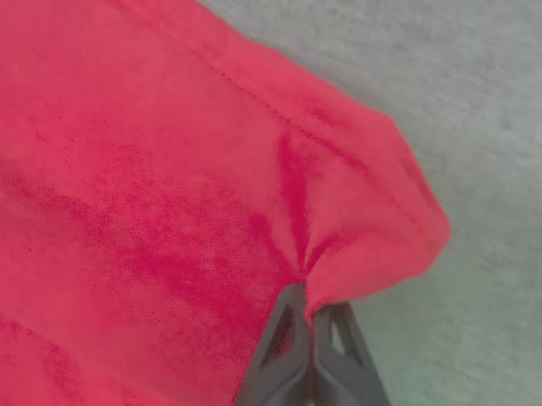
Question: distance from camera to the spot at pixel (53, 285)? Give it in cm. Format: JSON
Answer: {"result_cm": 13.6}

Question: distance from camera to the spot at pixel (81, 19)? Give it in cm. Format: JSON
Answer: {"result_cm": 14.6}

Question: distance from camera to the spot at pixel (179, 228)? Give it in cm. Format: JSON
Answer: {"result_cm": 13.7}

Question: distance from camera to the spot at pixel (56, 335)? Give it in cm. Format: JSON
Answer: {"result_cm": 13.5}

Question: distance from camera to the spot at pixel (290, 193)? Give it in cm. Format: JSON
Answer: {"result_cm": 13.2}

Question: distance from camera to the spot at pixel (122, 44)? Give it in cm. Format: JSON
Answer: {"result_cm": 14.4}

